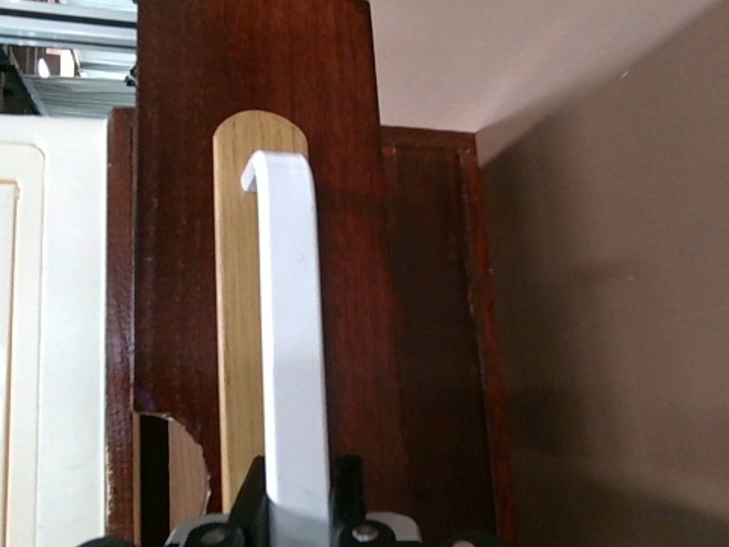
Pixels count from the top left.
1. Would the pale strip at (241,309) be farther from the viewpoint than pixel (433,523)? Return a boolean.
False
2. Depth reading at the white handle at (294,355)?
0.142 m.
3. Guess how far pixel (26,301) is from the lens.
0.265 m.
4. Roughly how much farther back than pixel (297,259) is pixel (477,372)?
0.183 m.
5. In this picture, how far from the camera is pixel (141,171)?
0.168 m.
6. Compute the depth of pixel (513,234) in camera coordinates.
0.314 m.
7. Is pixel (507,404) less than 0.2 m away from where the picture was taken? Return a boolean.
False
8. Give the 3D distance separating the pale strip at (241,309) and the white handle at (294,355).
0.029 m.
